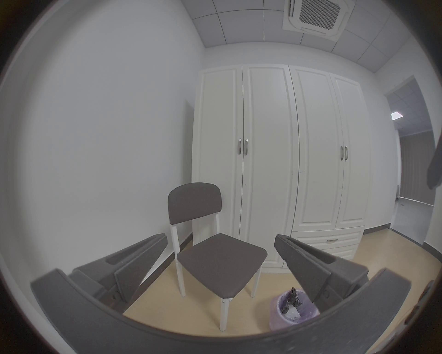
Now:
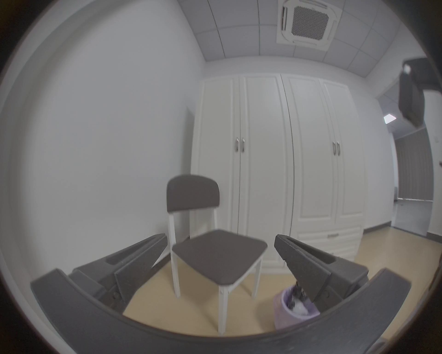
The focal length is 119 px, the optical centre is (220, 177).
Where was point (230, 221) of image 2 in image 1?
[232, 226]
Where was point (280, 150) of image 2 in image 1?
[286, 154]
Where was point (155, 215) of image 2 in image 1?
[157, 219]
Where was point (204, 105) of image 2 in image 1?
[204, 101]
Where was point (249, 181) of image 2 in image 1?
[251, 185]
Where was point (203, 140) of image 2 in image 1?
[204, 140]
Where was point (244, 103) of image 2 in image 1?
[248, 99]
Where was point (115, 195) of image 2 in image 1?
[116, 207]
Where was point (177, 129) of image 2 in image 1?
[176, 127]
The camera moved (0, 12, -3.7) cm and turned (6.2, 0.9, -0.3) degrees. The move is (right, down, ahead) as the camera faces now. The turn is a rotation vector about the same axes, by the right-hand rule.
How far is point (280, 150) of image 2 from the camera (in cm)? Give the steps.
Match in image 1: (286, 154)
Lens distortion: too large to triangulate
Depth ≈ 81.2 cm
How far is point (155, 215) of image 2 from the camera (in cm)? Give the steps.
Match in image 1: (157, 219)
Lens distortion: too large to triangulate
Depth ≈ 82.8 cm
